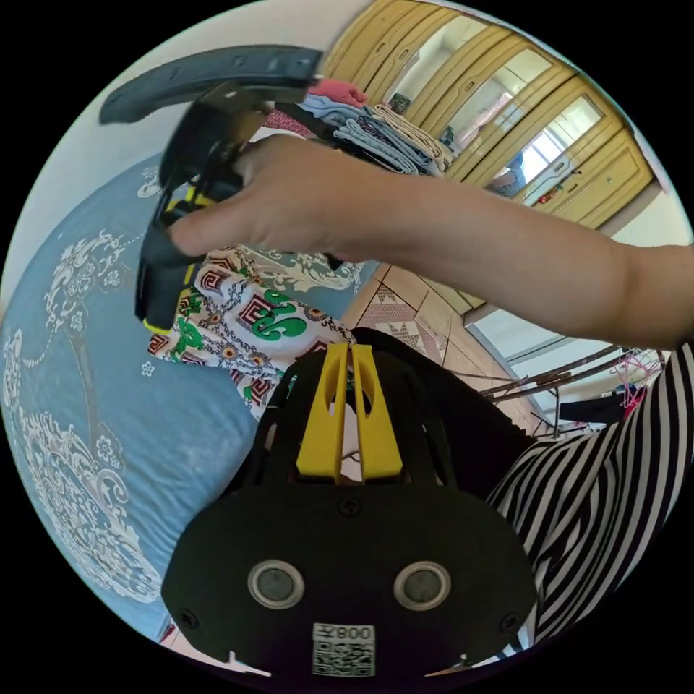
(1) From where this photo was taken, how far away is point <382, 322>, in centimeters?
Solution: roughly 116.9 centimeters
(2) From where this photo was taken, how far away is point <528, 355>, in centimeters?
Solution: roughly 138.2 centimeters
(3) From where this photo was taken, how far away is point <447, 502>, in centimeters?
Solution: roughly 4.6 centimeters
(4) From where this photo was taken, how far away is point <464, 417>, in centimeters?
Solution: roughly 26.6 centimeters
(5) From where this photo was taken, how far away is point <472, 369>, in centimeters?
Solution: roughly 141.1 centimeters
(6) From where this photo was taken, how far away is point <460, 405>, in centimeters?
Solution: roughly 28.1 centimeters
